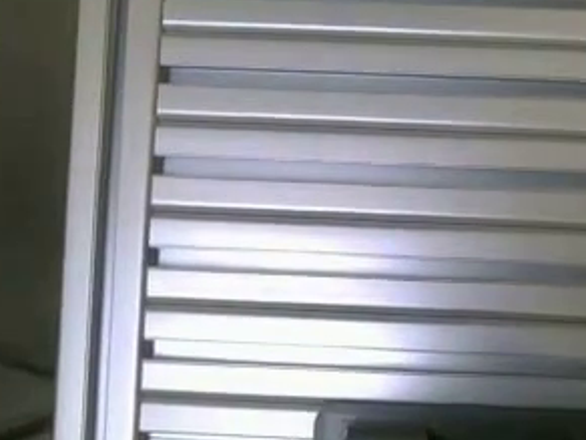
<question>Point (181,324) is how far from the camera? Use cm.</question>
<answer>The distance from the camera to point (181,324) is 35 cm.</answer>
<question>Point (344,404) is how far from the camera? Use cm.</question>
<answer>The distance from the camera to point (344,404) is 33 cm.</answer>
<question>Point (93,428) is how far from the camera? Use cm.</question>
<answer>The distance from the camera to point (93,428) is 35 cm.</answer>
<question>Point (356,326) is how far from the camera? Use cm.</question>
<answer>The distance from the camera to point (356,326) is 33 cm.</answer>
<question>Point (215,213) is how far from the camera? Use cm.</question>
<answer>The distance from the camera to point (215,213) is 35 cm.</answer>
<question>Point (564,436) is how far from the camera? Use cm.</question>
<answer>The distance from the camera to point (564,436) is 32 cm.</answer>
